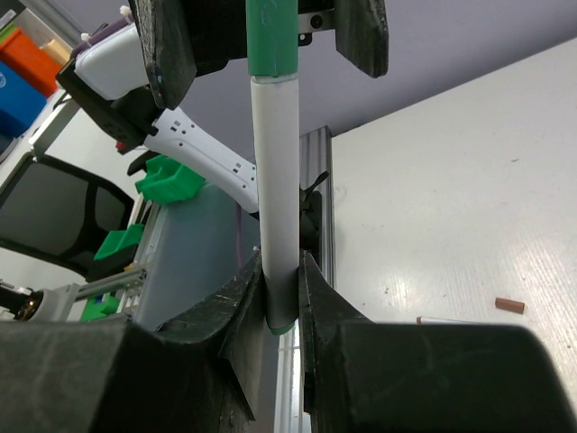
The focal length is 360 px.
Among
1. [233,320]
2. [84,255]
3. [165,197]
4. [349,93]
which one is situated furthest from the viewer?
[84,255]

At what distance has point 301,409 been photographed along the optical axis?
50.5cm

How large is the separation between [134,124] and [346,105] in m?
0.481

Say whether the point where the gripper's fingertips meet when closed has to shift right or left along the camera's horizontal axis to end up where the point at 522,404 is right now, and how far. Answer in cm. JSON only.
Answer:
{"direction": "right", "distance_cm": 2.5}

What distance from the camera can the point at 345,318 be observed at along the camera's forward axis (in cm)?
8.0

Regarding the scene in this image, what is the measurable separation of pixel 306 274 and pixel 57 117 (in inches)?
36.43

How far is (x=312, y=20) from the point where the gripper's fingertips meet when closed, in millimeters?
118

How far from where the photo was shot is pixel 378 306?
533mm

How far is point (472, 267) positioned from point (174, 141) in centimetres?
45.1

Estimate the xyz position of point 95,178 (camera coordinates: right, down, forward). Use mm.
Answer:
(-871, -159, 1531)

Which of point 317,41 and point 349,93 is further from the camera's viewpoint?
point 349,93

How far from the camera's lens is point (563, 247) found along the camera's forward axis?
1.459ft

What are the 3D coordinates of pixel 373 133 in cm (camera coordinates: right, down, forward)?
(16.5, -17.0, 74.8)

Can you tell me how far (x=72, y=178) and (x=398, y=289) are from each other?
142.4 centimetres

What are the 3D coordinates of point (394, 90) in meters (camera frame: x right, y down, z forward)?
(0.212, -0.266, 0.758)

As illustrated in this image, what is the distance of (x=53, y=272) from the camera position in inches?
57.46

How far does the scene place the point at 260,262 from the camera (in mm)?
128

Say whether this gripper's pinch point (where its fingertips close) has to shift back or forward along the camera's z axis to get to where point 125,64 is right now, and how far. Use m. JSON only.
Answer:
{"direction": "forward", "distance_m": 0.218}

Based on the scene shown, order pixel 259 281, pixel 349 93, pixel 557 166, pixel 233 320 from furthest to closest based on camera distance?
1. pixel 349 93
2. pixel 557 166
3. pixel 259 281
4. pixel 233 320

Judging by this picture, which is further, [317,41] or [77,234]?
[77,234]

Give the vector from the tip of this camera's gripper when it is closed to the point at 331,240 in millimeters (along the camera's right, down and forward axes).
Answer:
(70, 28, 499)

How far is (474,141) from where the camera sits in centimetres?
60.5

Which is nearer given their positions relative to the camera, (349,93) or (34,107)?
(349,93)

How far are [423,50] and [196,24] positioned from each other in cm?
64.1

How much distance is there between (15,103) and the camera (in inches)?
86.72

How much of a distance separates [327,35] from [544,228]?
494mm

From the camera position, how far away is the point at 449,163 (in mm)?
606
